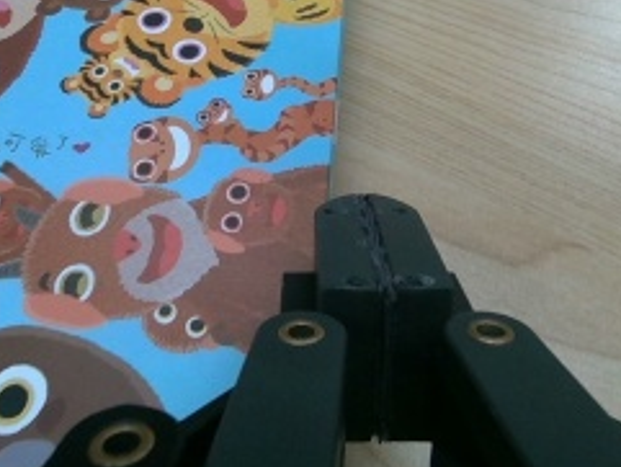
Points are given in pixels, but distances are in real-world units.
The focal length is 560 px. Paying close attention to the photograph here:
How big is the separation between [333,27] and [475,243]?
64 mm

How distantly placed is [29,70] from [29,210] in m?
0.041

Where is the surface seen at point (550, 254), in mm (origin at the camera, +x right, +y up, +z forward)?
(57, -5, 132)

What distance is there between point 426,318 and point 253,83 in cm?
7.9

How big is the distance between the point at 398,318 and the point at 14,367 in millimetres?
73

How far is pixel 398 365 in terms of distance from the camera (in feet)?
0.250

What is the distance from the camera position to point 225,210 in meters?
0.117

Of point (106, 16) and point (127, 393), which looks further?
point (106, 16)

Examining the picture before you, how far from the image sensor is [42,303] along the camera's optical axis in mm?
109

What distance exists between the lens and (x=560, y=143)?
0.146m

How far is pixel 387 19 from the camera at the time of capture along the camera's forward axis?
170 millimetres

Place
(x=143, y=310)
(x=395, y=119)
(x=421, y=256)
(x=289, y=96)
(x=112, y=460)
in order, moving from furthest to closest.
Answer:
(x=395, y=119) → (x=289, y=96) → (x=143, y=310) → (x=421, y=256) → (x=112, y=460)

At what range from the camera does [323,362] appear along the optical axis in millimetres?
65

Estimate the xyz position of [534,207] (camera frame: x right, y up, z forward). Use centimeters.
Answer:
(5.6, 0.6, 13.8)

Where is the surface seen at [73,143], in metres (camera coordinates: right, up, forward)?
(-0.054, 0.021, 0.126)

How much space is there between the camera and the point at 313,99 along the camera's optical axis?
0.129m

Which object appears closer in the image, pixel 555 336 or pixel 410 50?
pixel 555 336

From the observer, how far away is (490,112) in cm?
15.2

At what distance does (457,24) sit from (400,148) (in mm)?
50

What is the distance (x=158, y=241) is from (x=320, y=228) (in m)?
0.038

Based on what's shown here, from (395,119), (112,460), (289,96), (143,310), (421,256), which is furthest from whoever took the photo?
(395,119)

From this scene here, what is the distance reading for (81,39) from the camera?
0.141 meters

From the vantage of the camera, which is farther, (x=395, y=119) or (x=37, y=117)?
(x=395, y=119)
